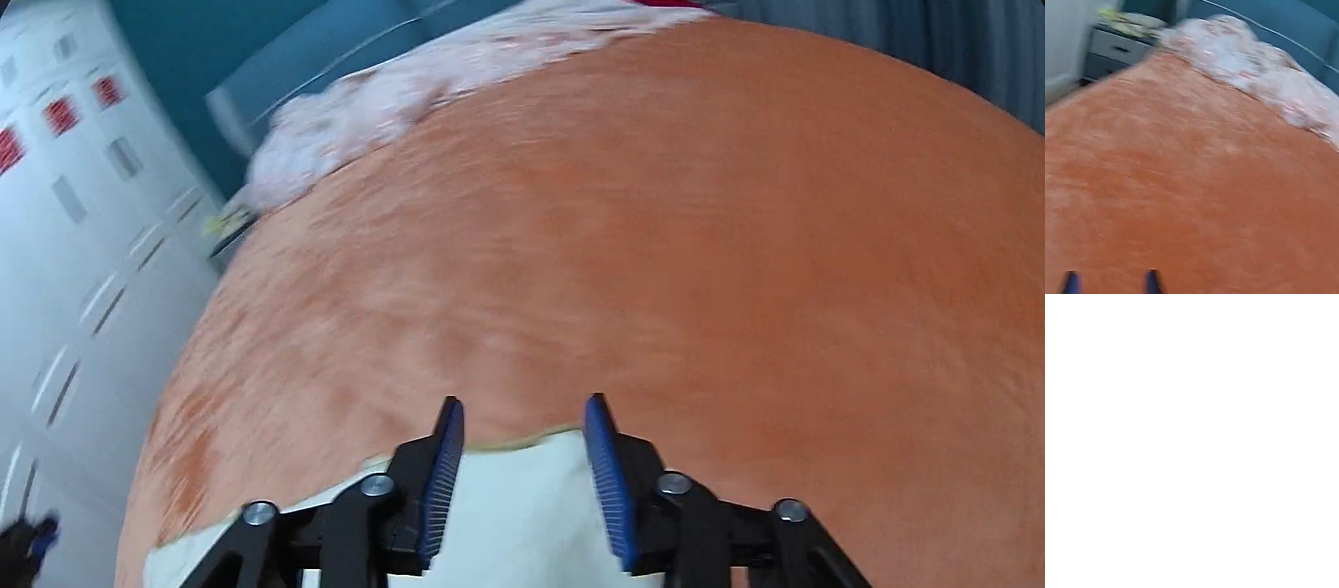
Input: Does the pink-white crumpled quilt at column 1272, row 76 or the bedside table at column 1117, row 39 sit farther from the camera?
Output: the bedside table
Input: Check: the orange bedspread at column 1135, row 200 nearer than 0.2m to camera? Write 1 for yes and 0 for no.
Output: 0
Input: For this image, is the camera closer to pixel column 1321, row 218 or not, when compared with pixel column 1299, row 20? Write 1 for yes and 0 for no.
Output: 1
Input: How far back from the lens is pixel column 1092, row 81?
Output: 1.74m
